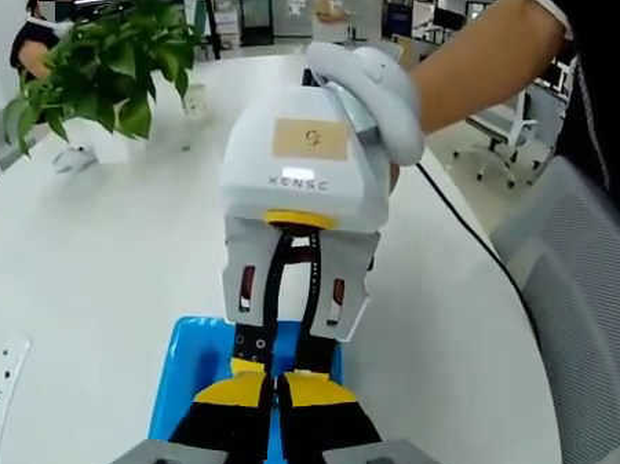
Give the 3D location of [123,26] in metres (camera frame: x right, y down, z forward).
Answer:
(-0.304, -0.363, 0.329)

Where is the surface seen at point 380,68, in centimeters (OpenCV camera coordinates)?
(2.8, -6.0, 9.3)

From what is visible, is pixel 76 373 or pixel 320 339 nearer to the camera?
pixel 320 339

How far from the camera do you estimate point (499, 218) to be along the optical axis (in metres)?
1.562

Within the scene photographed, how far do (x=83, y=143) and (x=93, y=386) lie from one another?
50.0cm

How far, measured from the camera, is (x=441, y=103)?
200 mm

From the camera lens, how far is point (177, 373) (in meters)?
0.173

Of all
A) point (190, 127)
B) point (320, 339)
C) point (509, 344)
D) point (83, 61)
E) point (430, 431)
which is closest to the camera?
point (320, 339)

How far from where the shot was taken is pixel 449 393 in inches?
8.15

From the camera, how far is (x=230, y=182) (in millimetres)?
98

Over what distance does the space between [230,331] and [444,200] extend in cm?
35.9

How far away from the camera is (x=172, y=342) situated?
0.179 m

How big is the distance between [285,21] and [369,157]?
6.601 m

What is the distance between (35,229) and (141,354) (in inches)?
13.84

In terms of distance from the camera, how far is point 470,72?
0.178 metres

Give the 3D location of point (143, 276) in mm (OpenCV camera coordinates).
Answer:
(-185, 49, 286)

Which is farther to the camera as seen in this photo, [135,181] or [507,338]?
[135,181]

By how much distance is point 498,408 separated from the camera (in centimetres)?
19.0

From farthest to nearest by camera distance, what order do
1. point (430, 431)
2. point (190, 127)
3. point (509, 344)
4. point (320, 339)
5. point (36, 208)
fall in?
point (190, 127), point (36, 208), point (509, 344), point (430, 431), point (320, 339)

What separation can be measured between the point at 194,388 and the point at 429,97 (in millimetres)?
297

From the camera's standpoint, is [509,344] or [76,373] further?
[509,344]

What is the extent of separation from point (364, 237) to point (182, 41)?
452mm

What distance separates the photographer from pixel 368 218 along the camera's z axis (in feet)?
0.367
